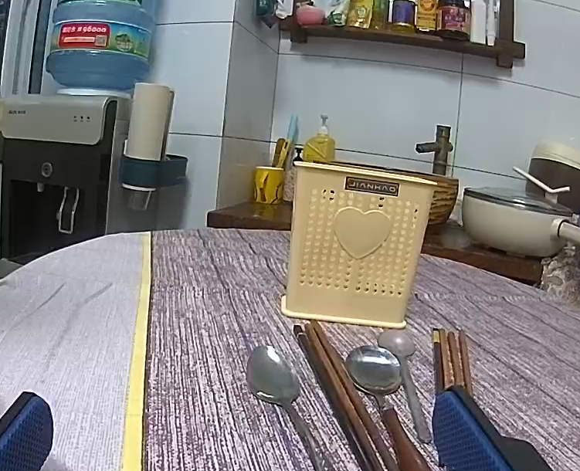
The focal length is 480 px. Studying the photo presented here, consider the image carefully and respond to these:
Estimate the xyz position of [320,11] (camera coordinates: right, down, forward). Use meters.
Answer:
(0.106, -0.683, 1.331)

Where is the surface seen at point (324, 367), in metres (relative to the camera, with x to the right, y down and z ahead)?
(0.028, 0.103, 0.361)

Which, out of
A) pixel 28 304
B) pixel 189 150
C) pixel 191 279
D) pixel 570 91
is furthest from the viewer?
pixel 570 91

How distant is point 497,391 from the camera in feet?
1.166

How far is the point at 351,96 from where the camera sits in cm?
143.8

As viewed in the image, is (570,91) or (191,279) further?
(570,91)

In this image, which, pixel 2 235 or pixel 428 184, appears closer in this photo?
pixel 428 184

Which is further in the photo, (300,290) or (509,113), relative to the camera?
(509,113)

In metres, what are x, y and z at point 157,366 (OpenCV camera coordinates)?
(-0.097, 0.097, 0.331)

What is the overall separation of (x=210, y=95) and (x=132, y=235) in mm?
541

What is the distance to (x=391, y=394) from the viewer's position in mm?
336

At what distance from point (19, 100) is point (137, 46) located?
0.308 metres

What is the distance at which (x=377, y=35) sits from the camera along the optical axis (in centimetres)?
132.8

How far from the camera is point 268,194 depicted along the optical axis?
1367 millimetres

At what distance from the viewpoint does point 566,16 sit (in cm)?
122.4

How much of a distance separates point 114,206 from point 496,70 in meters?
1.173

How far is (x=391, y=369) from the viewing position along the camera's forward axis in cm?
34.2

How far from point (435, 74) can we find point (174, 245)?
105.4 cm

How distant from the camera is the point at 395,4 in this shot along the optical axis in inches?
50.29

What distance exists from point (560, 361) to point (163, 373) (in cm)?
39.2

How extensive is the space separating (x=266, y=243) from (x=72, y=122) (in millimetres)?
502

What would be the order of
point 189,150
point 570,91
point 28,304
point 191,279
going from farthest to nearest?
point 570,91
point 189,150
point 191,279
point 28,304

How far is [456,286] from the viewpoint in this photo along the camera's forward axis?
0.674 metres
